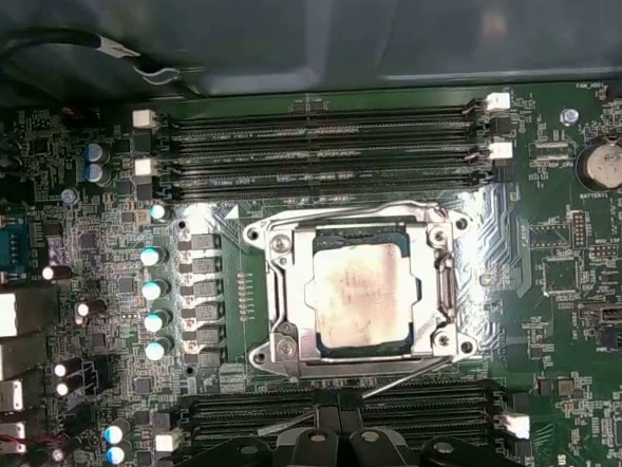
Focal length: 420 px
Of the two, the surface at (313,436) and the cpu at (363,295), the farther is the cpu at (363,295).
The estimated distance from the green motherboard at (566,337) to the cpu at (363,295) is 3.9 inches.
The image puts the surface at (74,404) at a depth of 7.4 inches.
The image puts the surface at (220,325) at a depth of 7.4 inches.
A string stretched from the surface at (220,325) to the surface at (74,404) would measure 3.0 inches.
